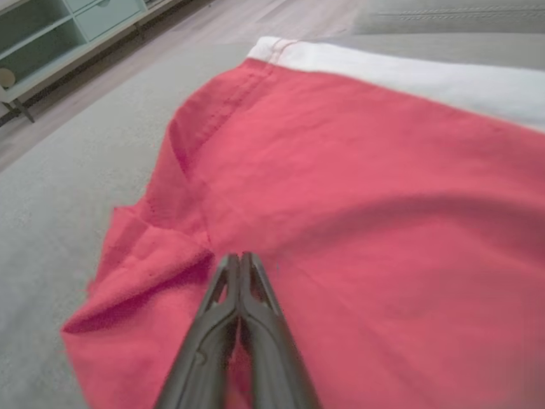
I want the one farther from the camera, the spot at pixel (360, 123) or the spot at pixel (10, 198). spot at pixel (10, 198)
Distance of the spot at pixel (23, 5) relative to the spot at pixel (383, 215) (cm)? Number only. 224
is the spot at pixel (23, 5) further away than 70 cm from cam Yes
